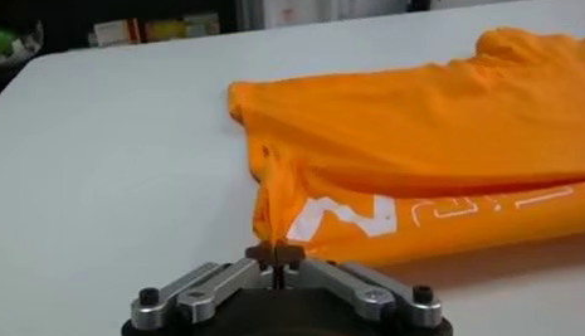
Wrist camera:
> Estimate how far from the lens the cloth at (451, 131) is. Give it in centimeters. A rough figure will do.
37 cm
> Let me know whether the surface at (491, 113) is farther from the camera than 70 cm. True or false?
False
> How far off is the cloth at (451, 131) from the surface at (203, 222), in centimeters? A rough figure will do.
23 cm
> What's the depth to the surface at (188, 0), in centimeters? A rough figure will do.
174 cm
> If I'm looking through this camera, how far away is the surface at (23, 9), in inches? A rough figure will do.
62 in
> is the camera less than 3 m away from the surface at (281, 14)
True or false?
True
